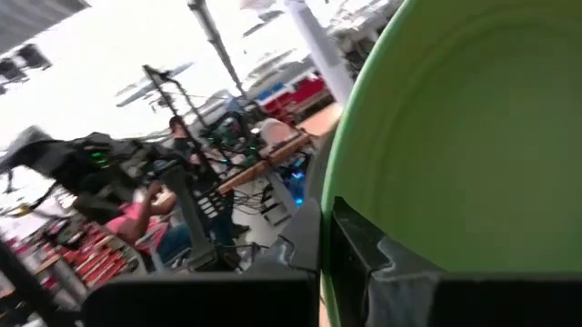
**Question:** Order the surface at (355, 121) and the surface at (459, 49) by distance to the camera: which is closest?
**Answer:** the surface at (355, 121)

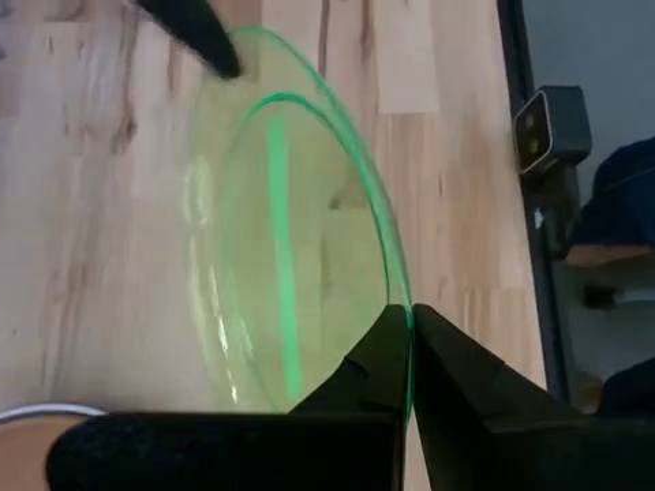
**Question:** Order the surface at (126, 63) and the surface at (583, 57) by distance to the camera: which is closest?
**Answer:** the surface at (126, 63)

